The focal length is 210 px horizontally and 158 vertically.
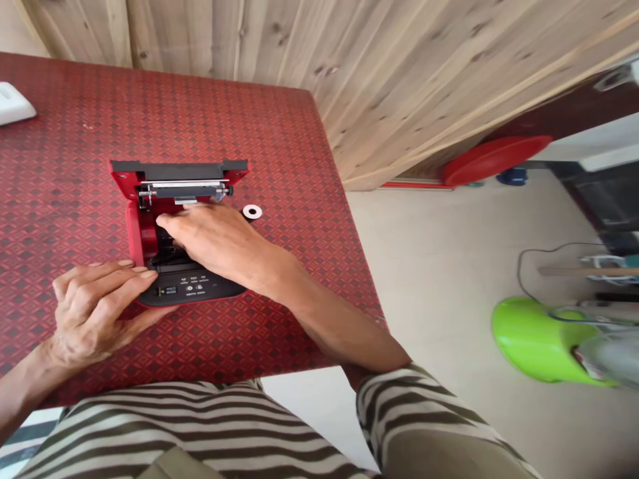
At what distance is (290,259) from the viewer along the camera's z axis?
0.640 feet

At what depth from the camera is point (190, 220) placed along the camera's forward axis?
0.160m

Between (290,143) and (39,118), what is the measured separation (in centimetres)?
44.9

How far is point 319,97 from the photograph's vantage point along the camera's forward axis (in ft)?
2.404

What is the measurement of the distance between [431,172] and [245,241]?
2.194 meters

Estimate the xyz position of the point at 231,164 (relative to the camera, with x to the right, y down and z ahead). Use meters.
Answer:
(-0.069, -0.090, 0.182)

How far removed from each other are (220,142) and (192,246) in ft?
1.081

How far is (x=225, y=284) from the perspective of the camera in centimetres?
20.6

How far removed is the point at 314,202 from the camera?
0.447 meters

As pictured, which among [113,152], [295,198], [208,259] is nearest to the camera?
[208,259]

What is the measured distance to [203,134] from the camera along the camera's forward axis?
0.349m

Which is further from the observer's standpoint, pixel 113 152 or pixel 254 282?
pixel 113 152

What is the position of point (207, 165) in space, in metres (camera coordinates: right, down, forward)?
(-0.086, -0.086, 0.167)

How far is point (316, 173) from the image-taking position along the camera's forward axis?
472 mm

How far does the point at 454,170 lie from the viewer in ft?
7.085

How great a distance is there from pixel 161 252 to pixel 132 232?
0.043 meters

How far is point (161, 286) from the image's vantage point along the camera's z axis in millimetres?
164

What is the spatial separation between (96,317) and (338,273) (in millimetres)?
371

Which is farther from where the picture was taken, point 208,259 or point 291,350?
point 291,350

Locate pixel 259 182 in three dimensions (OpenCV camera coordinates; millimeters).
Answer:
(-94, -136, 389)

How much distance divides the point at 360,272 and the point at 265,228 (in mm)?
194

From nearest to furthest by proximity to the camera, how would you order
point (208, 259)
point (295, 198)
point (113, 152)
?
1. point (208, 259)
2. point (113, 152)
3. point (295, 198)

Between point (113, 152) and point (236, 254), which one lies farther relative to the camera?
point (113, 152)
